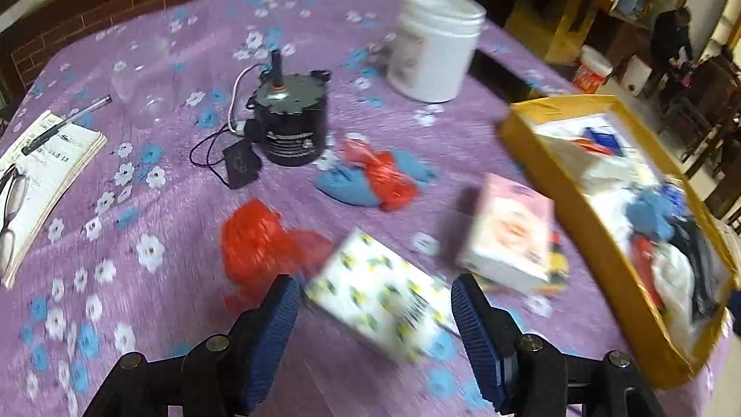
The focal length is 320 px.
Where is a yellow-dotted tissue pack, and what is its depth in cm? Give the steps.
Location: (380, 303)
Endpoints: (327, 258), (438, 335)
Size in pixels = sqrt((438 - 327)**2 + (335 - 258)**2) = 135 px
Actual size ~ 7.3 cm
Distance = focal length * actual size / size in pixels = 320 * 7.3 / 135 = 17.3 cm
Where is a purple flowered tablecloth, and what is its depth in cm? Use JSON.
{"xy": [132, 324], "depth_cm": 14.6}
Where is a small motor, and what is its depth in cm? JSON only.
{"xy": [289, 117], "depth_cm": 20.7}
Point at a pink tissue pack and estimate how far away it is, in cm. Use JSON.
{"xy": [509, 236], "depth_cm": 17.6}
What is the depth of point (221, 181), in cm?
22.2
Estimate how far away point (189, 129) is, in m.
0.249
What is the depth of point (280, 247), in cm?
16.6
